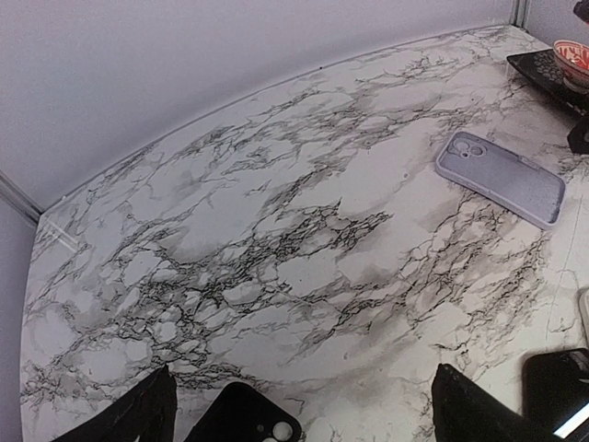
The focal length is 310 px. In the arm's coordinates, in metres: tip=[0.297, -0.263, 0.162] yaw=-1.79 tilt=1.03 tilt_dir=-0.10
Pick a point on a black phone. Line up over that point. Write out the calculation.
Black phone: pixel (240, 416)
Going straight down, the gripper lands at: (342, 400)
Error right in the picture ≈ -0.083 m
Error up in the picture ≈ -0.013 m
Picture right, in the arm's axes = (cos(yaw), sin(yaw)) = (cos(-1.79), sin(-1.79)) = (-0.217, -0.976)
Picture up, in the arm's axes = (-sin(yaw), cos(yaw)) = (0.976, -0.217)
Move = error right × picture right + error up × picture up = -0.083 × (-0.217, -0.976) + (-0.013) × (0.976, -0.217) = (0.005, 0.084) m
Goal = tip + move = (0.297, -0.263) + (0.005, 0.084) = (0.302, -0.179) m
Length of the move = √(0.005² + 0.084²) = 0.084 m
Lined up before the move (within 0.02 m)? 0.084 ≥ 0.02, so no
